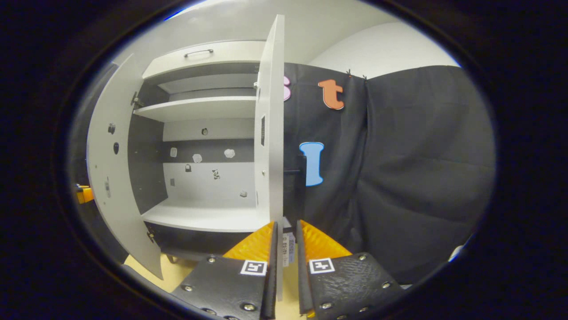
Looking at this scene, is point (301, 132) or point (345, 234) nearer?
point (301, 132)

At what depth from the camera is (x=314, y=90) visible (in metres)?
0.489

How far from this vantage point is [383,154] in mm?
442

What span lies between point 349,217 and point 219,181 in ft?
1.862

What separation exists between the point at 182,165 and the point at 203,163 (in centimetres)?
6.6

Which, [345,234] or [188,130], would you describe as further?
[345,234]

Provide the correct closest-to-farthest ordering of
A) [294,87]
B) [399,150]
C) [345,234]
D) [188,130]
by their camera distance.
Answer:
[188,130], [399,150], [294,87], [345,234]

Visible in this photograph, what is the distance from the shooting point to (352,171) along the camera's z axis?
526mm

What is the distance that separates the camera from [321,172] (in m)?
0.513

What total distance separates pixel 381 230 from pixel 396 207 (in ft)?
0.427

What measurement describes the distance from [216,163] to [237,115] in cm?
15.2

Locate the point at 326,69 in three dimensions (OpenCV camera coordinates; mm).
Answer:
(190, -488, 493)

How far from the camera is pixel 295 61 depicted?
1034 millimetres

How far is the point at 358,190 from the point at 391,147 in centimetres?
24.7

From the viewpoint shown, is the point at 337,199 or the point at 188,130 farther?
the point at 337,199

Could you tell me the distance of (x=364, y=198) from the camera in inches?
20.06

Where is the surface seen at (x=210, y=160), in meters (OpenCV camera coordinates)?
(-0.198, -0.009, 0.343)

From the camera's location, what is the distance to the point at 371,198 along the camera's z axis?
480 millimetres

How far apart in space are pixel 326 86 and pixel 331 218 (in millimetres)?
638

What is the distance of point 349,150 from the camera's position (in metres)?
0.509

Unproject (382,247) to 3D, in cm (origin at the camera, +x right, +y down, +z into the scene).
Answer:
(40.2, 38.9, 38.0)

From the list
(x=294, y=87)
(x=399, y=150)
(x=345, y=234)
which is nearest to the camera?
(x=399, y=150)

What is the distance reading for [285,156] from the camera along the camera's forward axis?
48.7cm
